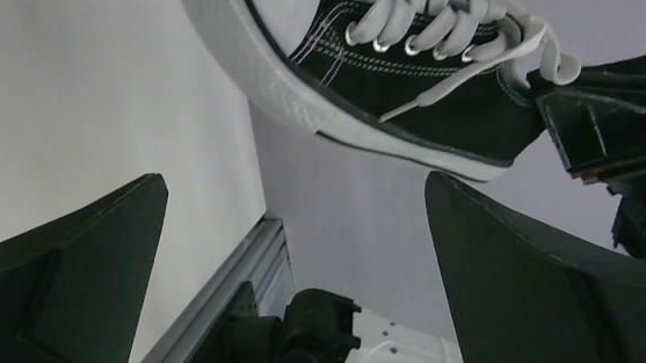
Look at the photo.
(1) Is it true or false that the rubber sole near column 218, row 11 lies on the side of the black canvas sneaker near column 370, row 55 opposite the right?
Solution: True.
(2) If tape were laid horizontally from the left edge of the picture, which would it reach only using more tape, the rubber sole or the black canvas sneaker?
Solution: The black canvas sneaker.
